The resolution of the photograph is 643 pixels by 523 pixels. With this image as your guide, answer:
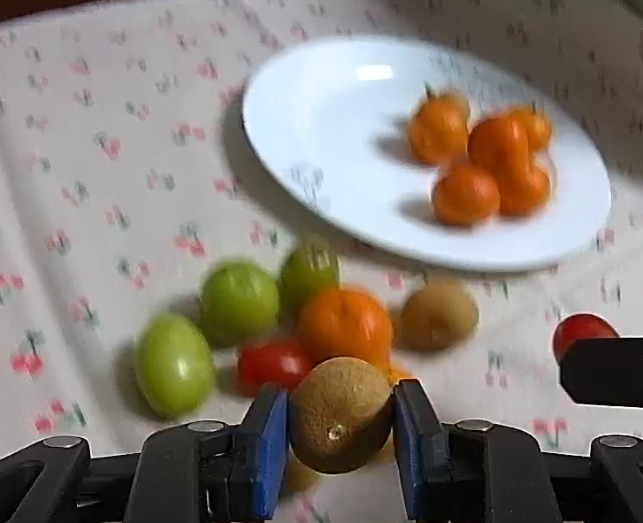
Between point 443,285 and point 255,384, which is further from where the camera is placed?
point 443,285

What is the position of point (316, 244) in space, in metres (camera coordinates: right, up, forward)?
(-0.002, 0.006, 0.251)

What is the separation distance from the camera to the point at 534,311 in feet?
0.912

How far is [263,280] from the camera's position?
23.5 cm

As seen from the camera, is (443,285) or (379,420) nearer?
(379,420)

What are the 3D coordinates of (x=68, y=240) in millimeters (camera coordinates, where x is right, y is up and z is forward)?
(-107, 8, 266)

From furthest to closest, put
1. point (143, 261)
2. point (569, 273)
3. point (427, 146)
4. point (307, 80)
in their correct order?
1. point (307, 80)
2. point (427, 146)
3. point (569, 273)
4. point (143, 261)

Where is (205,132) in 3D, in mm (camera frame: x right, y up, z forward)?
(-60, 67, 335)

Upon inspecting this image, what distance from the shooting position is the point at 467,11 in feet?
1.509

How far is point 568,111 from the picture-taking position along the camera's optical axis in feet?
1.359

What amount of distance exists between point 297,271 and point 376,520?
95 mm

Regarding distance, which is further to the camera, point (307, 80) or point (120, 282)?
point (307, 80)

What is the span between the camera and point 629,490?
7.6cm

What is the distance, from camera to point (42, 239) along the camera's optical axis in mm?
264

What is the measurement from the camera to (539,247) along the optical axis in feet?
0.968

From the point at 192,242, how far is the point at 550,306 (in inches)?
6.26

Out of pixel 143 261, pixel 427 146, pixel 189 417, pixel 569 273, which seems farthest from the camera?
pixel 427 146

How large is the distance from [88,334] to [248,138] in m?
0.144

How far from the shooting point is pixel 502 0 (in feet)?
1.447

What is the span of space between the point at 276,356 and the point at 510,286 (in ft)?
0.391

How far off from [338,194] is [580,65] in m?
0.224

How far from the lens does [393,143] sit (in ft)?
1.143

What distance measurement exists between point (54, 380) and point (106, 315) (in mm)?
35
